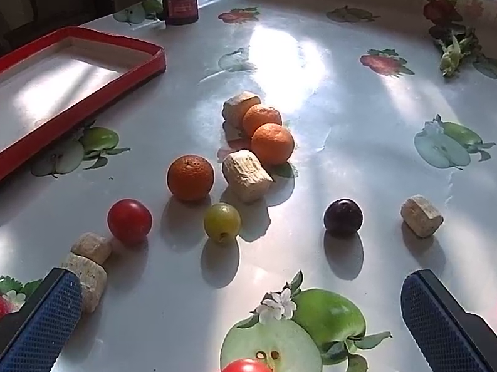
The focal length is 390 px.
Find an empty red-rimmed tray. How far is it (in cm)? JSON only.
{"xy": [54, 131], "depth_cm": 33.8}
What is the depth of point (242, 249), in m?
0.26
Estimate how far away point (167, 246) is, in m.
0.26
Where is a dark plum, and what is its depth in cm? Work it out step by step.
Location: (343, 217)
Endpoints: (340, 238), (346, 198)
Apparent span = sqrt((346 - 340)^2 + (238 - 198)^2) = 40 px
Physical span ≈ 2.8 cm
Depth = focal length * physical span / apparent span = 390 * 2.8 / 40 = 27.3 cm
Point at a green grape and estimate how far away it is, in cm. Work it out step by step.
Location: (222, 222)
Endpoints: (222, 202), (222, 244)
Apparent span = 244 - 202 = 42 px
Physical span ≈ 2.9 cm
Depth = focal length * physical span / apparent span = 390 * 2.9 / 42 = 26.9 cm
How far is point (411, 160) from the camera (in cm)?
32.7
